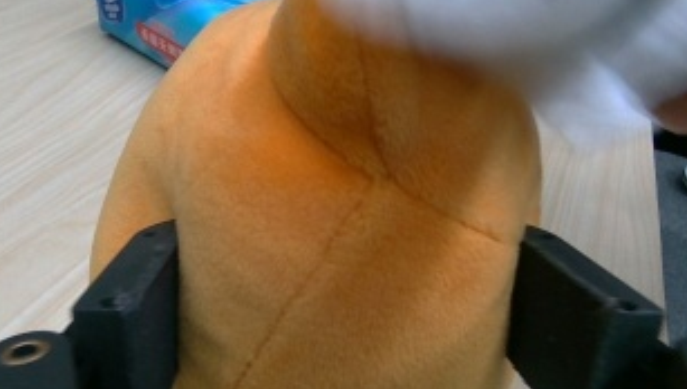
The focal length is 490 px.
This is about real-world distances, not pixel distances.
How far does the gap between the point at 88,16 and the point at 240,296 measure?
15.49 inches

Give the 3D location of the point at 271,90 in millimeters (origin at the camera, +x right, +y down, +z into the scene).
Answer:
(-11, -16, 77)

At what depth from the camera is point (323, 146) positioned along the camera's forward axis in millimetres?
73

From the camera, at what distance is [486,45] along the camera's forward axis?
65mm

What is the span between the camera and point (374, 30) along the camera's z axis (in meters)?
0.066

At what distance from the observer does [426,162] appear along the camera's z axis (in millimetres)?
73

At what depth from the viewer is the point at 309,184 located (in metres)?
0.073

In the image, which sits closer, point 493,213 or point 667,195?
point 493,213

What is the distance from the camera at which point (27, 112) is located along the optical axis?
10.73 inches

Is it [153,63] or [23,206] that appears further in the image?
[153,63]

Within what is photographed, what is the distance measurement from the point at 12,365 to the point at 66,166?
0.213m

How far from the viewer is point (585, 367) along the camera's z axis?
76 millimetres

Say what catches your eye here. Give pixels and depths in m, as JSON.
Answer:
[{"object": "orange plush toy", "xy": [316, 320], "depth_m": 0.073}]

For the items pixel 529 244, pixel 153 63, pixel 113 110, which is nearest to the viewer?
pixel 529 244

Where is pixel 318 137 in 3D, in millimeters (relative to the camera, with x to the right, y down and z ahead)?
(-4, -9, 73)

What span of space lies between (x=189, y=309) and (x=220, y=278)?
0.40 inches

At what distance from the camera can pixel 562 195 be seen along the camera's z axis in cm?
27.0

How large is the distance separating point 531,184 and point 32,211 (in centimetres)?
21.8
